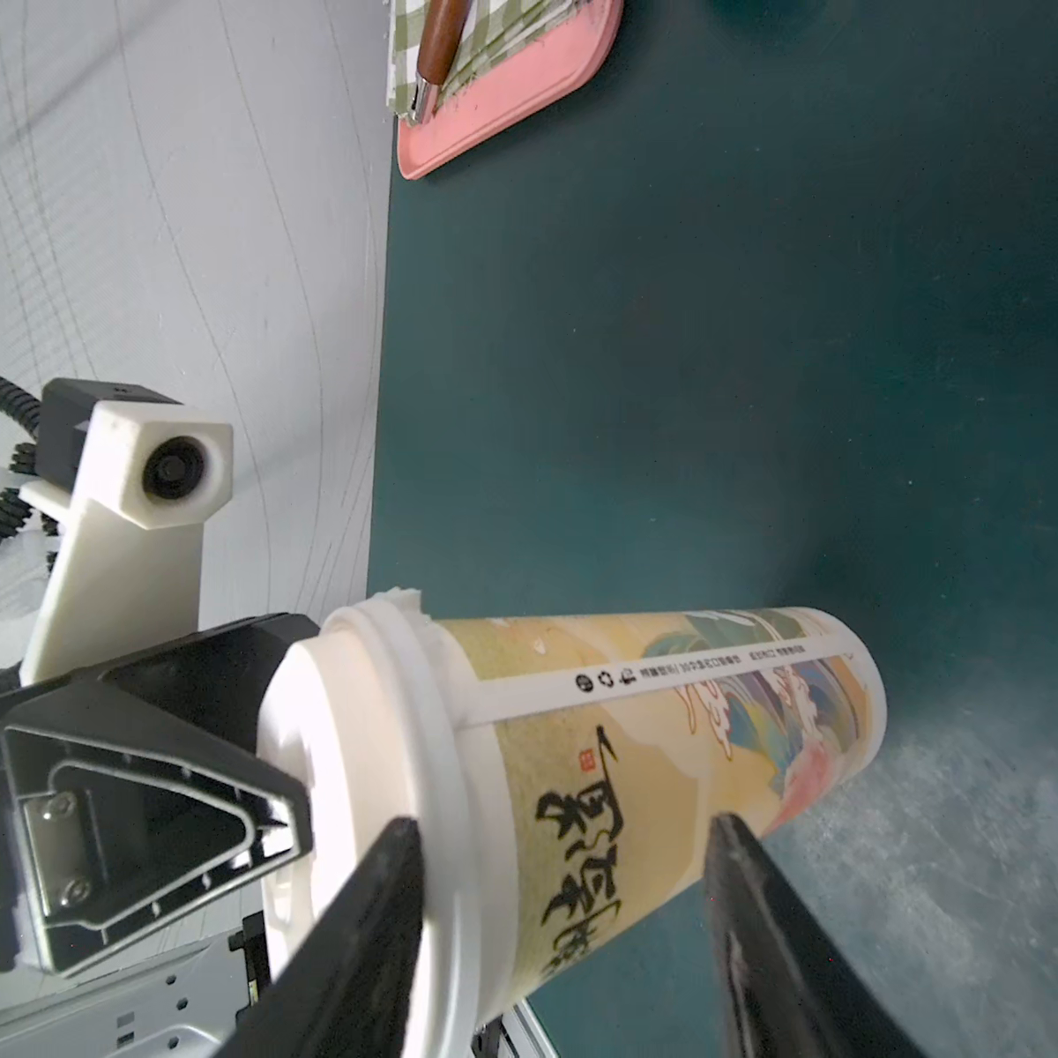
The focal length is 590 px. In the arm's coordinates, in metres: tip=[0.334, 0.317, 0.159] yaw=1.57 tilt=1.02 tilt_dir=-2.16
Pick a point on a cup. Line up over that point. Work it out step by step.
Cup: at (563, 743)
Where the gripper would land: (948, 708)
Offset right in the image ≈ -0.018 m
Offset up in the image ≈ 0.010 m (measured parallel to the ground, though from here the point appears below the landing spot)
Image right, in the arm's axes = (cos(yaw), sin(yaw)) = (cos(1.57), sin(1.57)) = (0.001, 1.000)
Image up, in the arm's axes = (-sin(yaw), cos(yaw)) = (-1.000, 0.001)
Move = offset right × image right + offset up × image up = -0.018 × (0.001, 1.000) + 0.010 × (-1.000, 0.001) = (-0.010, -0.018) m
Goal = tip + move = (0.334, 0.317) + (-0.010, -0.018) = (0.324, 0.299) m
Distance to move = √((-0.010)² + (-0.018)²) = 0.021 m
Lined up before moving (within 0.02 m)? 0.021 ≥ 0.02, so no
